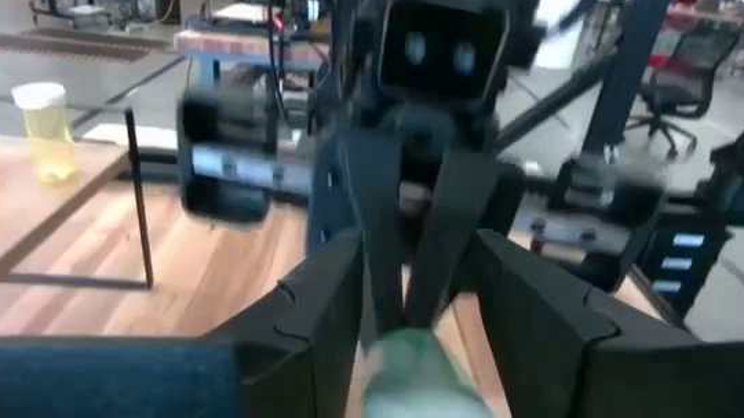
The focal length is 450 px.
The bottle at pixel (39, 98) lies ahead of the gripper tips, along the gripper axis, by 18 centimeters.
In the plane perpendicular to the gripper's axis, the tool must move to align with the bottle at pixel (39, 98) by 23 centimeters to the left and 0 centimeters up.
